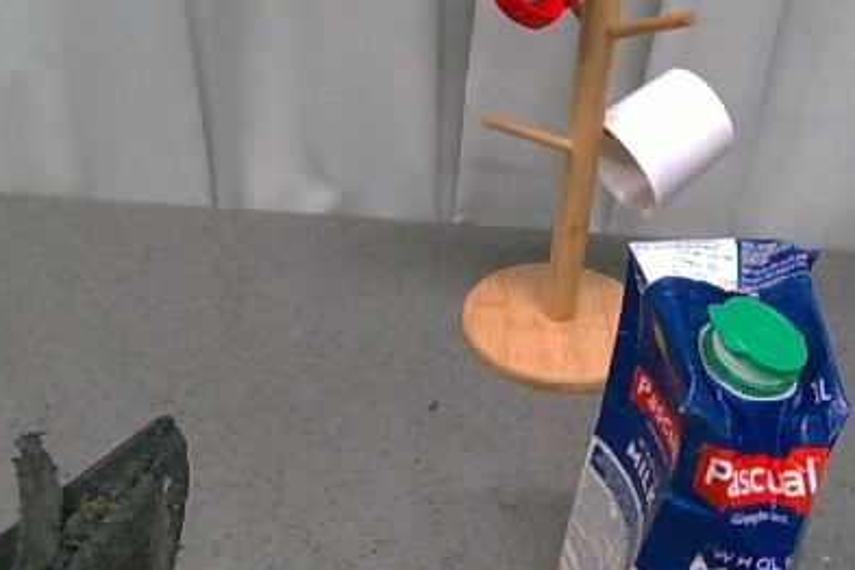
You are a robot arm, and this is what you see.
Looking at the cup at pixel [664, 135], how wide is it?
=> Approx. 8.8 cm.
